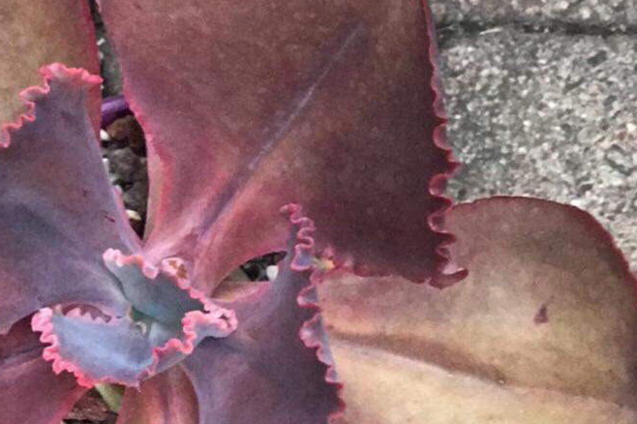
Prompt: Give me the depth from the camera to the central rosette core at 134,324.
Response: 0.459 m

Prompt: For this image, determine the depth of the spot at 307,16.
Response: 0.422 m

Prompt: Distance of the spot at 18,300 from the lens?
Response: 0.450 m

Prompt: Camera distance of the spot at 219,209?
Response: 0.475 m

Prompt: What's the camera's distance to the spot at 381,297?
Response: 0.495 m

